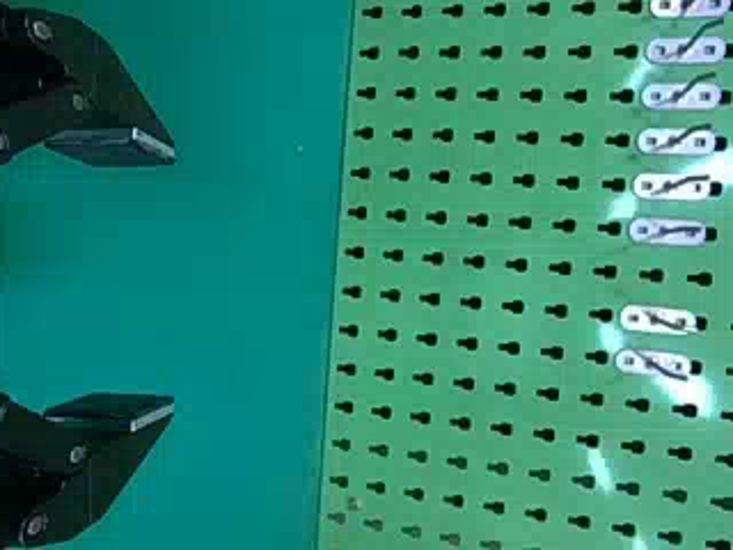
Determine whether the surface at (715, 491) is positioned at a distance of less than 0.8 m from the camera.
(A) Yes
(B) No

A

I'd like to know the distance between the surface at (715, 491) and the surface at (367, 525).
(A) 0.105 m
(B) 0.213 m
(C) 0.432 m

C

Give the depth of the surface at (468, 438) relative to the camera.
(A) 0.220 m
(B) 0.443 m
(C) 0.628 m
(D) 0.312 m

C

What's the distance to the surface at (367, 525) from the camera position?
(A) 0.667 m
(B) 0.433 m

A

Depth to the surface at (330, 393), please.
(A) 1.374 m
(B) 1.962 m
(C) 0.962 m
(D) 0.673 m

D

What's the range from the camera to the surface at (385, 461)?
(A) 0.327 m
(B) 0.657 m

B

